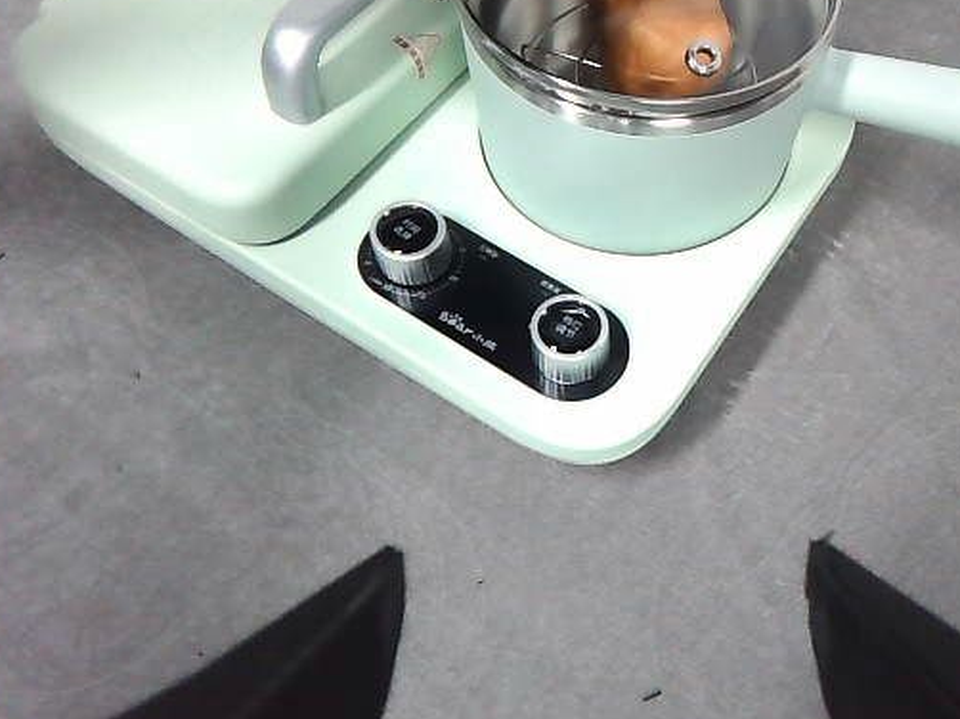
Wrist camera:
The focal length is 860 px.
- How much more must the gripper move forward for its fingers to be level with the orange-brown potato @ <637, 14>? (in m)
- The approach-axis offset between the TCP and the orange-brown potato @ <637, 14> is 0.27 m.
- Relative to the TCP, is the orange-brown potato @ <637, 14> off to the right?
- Yes
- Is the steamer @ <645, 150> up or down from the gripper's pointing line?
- For pointing at the steamer @ <645, 150>, the required vertical shift in the end effector's frame is up.
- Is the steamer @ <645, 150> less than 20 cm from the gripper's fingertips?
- No
